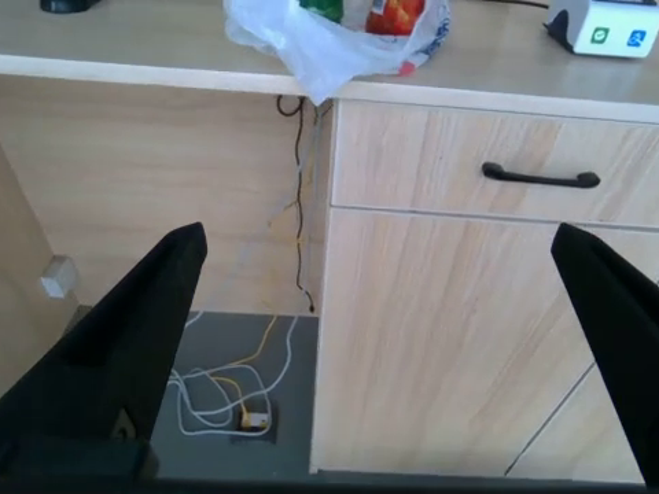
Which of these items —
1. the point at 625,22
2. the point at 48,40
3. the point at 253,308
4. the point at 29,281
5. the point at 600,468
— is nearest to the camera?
the point at 48,40

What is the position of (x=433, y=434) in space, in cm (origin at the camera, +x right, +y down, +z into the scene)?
(20.7, 37.4, 88.4)

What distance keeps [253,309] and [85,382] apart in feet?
4.19

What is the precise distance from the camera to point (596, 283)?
0.11 meters

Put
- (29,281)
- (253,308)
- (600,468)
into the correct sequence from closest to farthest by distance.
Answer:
(600,468) → (29,281) → (253,308)

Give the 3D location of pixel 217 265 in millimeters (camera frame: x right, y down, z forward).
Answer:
(-297, 51, 1220)

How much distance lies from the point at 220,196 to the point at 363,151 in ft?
2.20

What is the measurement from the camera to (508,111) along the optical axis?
17.12 inches

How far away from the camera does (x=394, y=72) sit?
16.78 inches

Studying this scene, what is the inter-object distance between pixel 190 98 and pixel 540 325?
0.77 m

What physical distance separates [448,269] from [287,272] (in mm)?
697

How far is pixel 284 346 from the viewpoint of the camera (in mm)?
1257

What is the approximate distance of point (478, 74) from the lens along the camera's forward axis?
451 mm

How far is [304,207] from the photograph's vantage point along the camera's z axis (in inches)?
42.69

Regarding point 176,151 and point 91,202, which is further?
point 91,202

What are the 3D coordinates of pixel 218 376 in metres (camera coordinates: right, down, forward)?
(-0.290, 0.344, 1.200)

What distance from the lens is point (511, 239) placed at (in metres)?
0.54

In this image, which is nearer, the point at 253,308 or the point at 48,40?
the point at 48,40

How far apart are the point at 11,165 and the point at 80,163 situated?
0.497 feet

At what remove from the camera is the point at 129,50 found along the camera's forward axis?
0.45 metres

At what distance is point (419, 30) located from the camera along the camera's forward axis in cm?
45.6

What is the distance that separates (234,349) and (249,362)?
0.203ft
